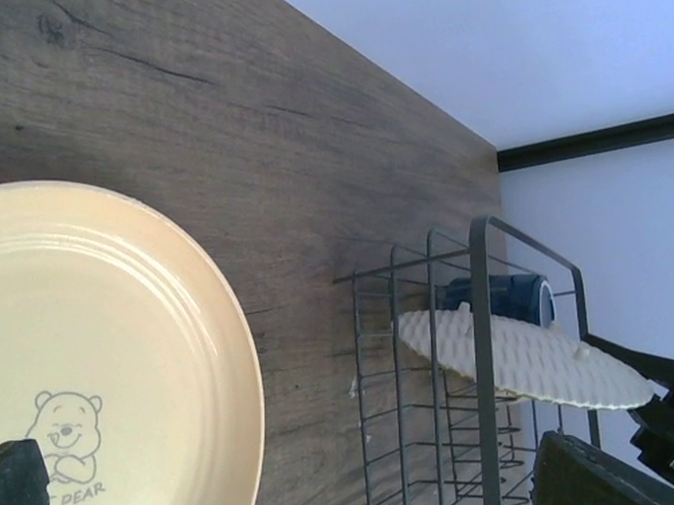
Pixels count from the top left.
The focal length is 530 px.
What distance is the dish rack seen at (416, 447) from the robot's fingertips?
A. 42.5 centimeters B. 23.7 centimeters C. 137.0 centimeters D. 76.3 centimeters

A

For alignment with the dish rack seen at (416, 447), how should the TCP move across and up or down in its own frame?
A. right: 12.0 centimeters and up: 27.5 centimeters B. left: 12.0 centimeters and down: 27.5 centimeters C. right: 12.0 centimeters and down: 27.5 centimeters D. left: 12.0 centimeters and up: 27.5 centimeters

C

